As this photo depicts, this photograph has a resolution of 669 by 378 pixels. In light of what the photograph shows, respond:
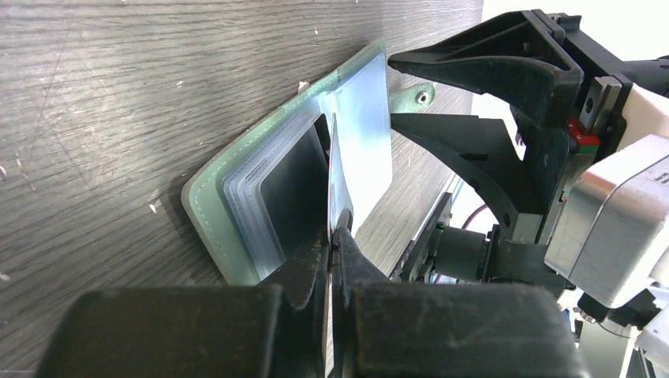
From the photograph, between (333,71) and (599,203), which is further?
(333,71)

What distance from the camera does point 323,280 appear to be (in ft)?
0.28

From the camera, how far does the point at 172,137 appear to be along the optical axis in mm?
99

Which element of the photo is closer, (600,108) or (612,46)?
(600,108)

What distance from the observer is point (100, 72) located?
0.08m

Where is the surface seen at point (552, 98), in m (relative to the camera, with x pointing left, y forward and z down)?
(-0.081, 0.126, -0.035)

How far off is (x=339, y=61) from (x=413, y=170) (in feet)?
0.59

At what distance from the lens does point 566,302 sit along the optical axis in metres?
0.34

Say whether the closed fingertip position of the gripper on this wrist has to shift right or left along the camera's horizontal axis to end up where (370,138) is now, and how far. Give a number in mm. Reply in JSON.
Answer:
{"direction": "right", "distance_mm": 24}

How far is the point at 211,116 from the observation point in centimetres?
11.0

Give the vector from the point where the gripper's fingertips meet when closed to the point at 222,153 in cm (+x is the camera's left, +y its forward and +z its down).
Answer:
(3.5, -3.7, -3.0)

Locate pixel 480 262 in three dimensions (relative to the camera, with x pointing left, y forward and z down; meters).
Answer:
(-0.168, 0.389, 0.082)

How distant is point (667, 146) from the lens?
101mm

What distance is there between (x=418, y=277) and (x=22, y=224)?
0.37 m

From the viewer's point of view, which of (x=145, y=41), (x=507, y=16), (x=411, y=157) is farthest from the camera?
(x=411, y=157)

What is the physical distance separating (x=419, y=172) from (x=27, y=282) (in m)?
0.32

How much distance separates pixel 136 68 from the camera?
87 millimetres

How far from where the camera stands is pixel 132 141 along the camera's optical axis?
0.292 feet

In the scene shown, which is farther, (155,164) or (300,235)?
(300,235)

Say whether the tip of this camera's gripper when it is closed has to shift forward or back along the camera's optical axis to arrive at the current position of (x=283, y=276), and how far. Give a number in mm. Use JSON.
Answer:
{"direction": "back", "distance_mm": 62}

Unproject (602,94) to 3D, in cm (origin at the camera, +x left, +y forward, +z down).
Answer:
(-10.1, 12.7, -3.6)

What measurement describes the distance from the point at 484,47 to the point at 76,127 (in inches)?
7.46

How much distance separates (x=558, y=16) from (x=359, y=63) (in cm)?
10.9

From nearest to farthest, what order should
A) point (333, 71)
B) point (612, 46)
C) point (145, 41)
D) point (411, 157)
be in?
point (145, 41), point (333, 71), point (411, 157), point (612, 46)

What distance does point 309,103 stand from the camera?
0.15 metres

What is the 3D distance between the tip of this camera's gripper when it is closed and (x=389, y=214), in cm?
14.8

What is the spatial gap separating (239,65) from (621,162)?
0.401ft
